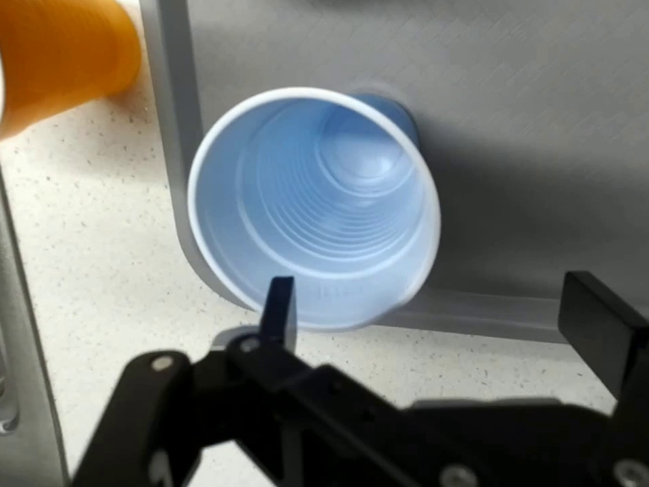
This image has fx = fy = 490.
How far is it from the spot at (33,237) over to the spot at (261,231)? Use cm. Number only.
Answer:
24.0
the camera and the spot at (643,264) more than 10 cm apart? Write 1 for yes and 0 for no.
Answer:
1
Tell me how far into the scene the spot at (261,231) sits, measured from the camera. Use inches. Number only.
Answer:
8.5
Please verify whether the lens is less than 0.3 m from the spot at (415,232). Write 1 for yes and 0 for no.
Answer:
1
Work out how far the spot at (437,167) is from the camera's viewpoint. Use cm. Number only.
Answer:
27.5
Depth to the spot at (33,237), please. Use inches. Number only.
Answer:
14.5
